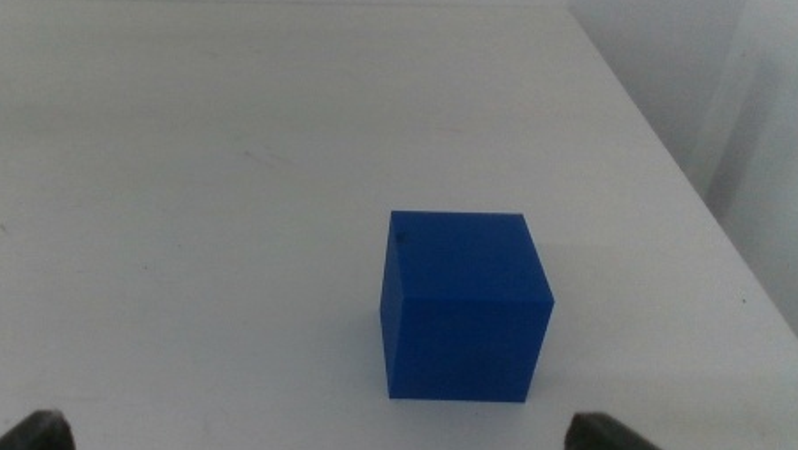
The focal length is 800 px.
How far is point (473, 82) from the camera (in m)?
0.516
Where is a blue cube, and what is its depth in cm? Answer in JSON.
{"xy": [462, 302], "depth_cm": 27.2}
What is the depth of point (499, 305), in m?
0.272
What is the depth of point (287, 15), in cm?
59.1
